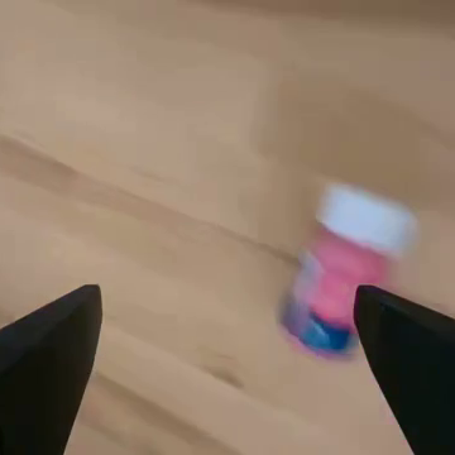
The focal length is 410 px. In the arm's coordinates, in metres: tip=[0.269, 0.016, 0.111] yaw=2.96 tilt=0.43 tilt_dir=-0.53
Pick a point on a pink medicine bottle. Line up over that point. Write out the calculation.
Pink medicine bottle: pixel (367, 228)
Where the gripper would land: (304, 219)
Offset right in the image ≈ 0.031 m
Offset up in the image ≈ 0.004 m
Image right, in the arm's axes = (cos(yaw), sin(yaw)) = (cos(2.96), sin(2.96)) = (-0.984, 0.181)
Image up, in the arm's axes = (-sin(yaw), cos(yaw)) = (-0.181, -0.984)
Move = offset right × image right + offset up × image up = 0.031 × (-0.984, 0.181) + 0.004 × (-0.181, -0.984) = (-0.031, 0.002) m
New position = tip + move = (0.269, 0.016) + (-0.031, 0.002) = (0.238, 0.018) m
Length of the move = √((-0.031)² + 0.002²) = 0.031 m
Already lined up (within 0.02 m)? 0.031 ≥ 0.02, so no
